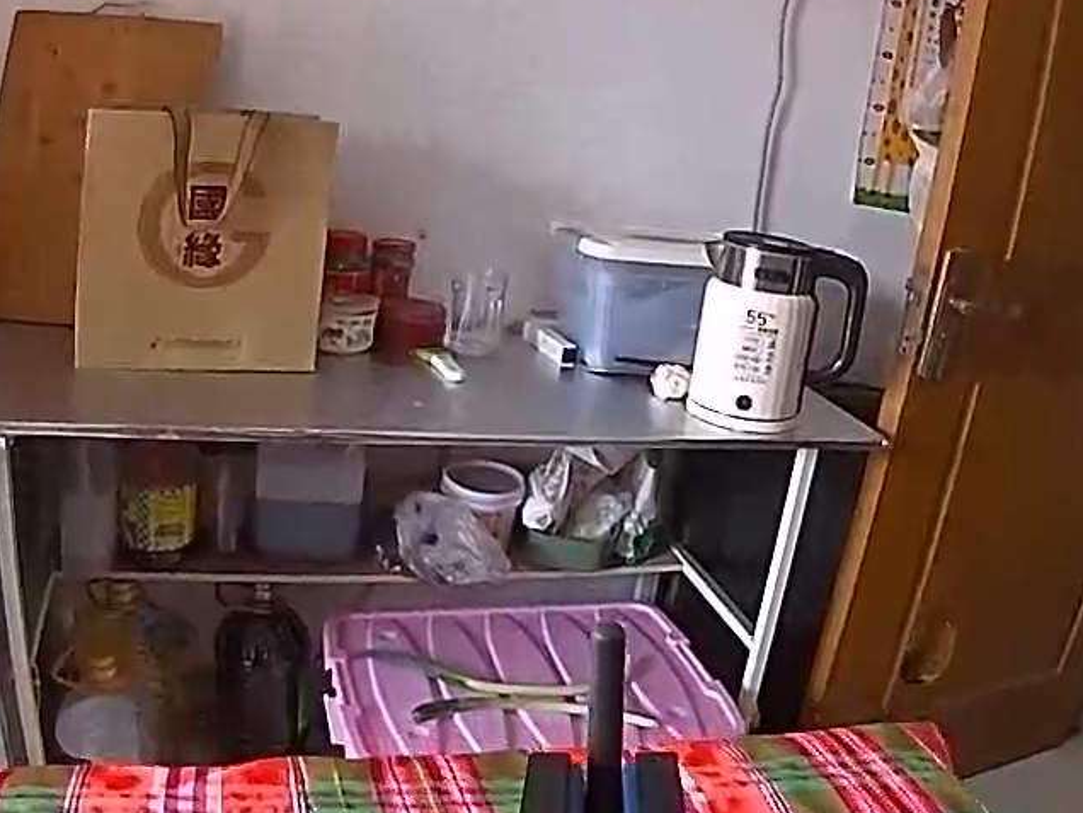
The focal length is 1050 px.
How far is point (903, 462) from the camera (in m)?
1.462
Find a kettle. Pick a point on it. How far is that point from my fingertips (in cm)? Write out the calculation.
Where the fingertips would meet: at (607, 784), depth ≈ 13.1 cm
Kettle: at (758, 314), depth ≈ 127.6 cm
Ahead = object depth - fingertip depth = 127.6 - 13.1 = 114.5 cm
Right of the fingertips ≈ 18.5 cm
Down from the fingertips ≈ -27.9 cm
Straight-line distance = √(ahead² + right² + down²) = √(114.5² + 18.5² + (-27.9)²) = 119.3 cm
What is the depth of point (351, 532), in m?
1.519
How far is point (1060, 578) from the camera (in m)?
1.807
